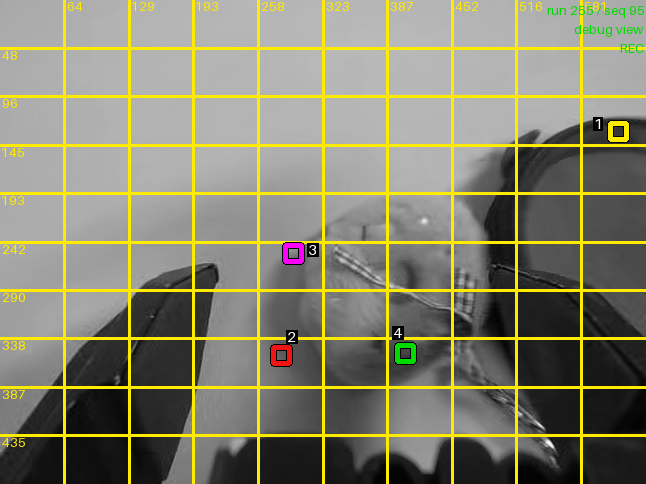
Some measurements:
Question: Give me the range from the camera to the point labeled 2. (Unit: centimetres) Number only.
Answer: 12.3

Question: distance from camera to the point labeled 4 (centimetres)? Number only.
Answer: 11.4

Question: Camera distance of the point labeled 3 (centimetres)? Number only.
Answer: 14.3

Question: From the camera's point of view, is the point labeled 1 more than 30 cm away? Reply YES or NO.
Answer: NO.

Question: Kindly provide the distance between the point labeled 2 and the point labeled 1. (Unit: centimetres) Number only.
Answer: 16.5

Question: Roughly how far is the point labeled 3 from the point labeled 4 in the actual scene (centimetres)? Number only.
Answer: 5.3

